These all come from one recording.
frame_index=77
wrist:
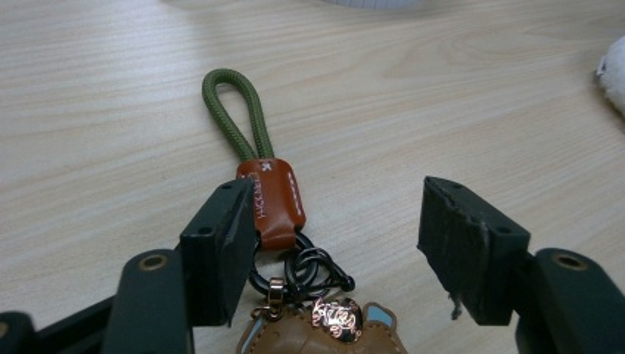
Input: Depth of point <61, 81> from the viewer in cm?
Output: 16.2 cm.
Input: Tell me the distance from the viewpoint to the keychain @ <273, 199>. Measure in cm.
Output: 12.5 cm.
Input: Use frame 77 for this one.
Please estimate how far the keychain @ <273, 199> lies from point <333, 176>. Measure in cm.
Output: 3.7 cm.
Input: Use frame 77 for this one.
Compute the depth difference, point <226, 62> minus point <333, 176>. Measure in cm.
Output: 3.7 cm.
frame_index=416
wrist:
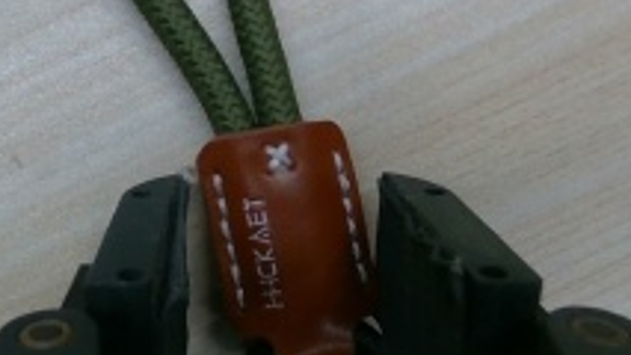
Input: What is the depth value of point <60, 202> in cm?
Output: 10.6 cm.
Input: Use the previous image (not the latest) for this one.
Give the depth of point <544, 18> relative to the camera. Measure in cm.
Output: 28.7 cm.
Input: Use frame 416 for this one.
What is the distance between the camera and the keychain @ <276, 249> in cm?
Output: 9.9 cm.
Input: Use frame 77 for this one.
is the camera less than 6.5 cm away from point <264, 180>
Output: No.
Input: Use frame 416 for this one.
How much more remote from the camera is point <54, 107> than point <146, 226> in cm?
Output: 2.9 cm.
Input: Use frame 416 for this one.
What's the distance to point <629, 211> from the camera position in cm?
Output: 11.9 cm.
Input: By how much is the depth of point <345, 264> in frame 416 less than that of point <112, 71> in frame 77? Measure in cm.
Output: 7.6 cm.
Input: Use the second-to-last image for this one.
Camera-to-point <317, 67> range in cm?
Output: 19.8 cm.
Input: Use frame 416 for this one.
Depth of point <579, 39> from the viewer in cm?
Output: 11.7 cm.
